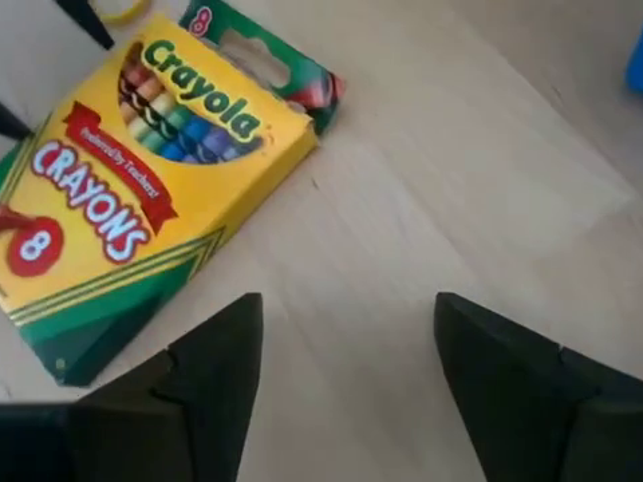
Input: The box at pixel (161, 151): how wide?
Output: roughly 9.5 cm
